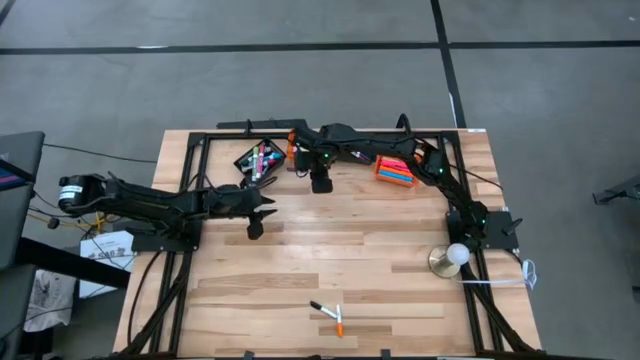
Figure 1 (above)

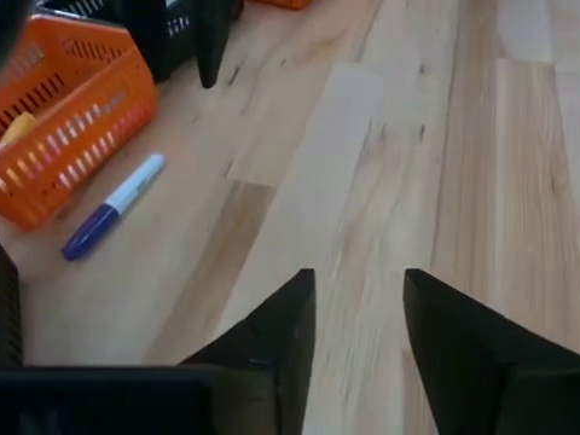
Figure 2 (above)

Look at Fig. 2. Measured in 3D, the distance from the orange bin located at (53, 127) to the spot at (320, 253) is seventeen centimetres.
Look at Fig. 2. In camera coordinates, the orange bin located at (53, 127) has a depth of twenty-four centimetres.
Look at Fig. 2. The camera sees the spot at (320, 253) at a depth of twenty-two centimetres.
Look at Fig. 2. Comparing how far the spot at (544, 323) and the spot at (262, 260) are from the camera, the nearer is the spot at (544, 323).
